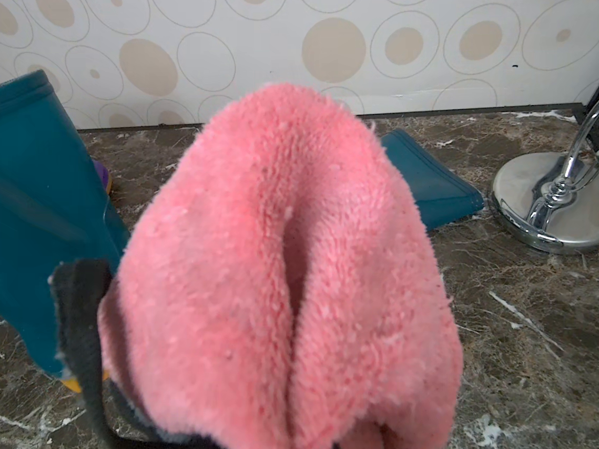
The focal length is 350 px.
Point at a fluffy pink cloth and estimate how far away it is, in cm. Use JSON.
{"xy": [278, 326], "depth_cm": 7.5}
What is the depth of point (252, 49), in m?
0.596
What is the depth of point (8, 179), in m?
0.280
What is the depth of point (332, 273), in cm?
8.0
